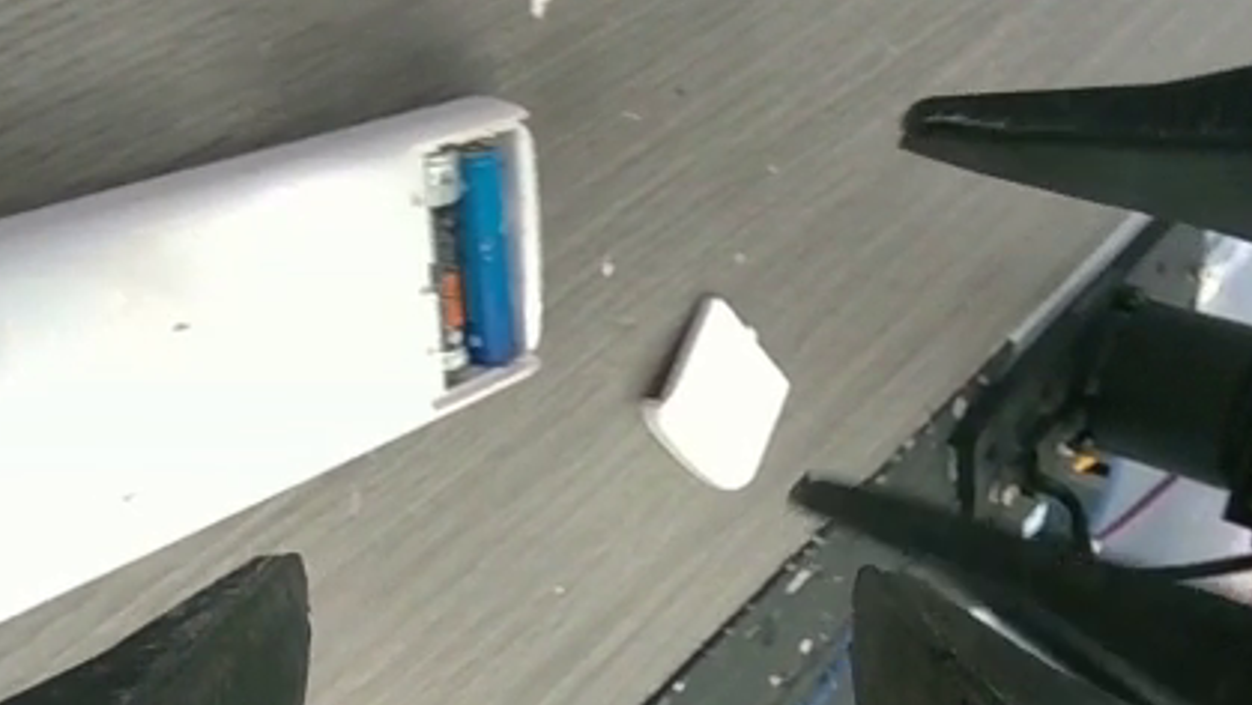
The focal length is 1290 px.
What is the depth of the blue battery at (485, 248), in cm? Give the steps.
Real size ~ 4.2 cm
Opposite edges: (477, 148), (495, 365)
Size in pixels = sqrt((495 - 477)**2 + (365 - 148)**2) = 218 px
Distance from the camera = focal length * real size / size in pixels = 1290 * 4.2 / 218 = 24.9 cm
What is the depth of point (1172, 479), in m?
0.538
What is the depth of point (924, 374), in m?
0.420
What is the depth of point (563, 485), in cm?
29.8
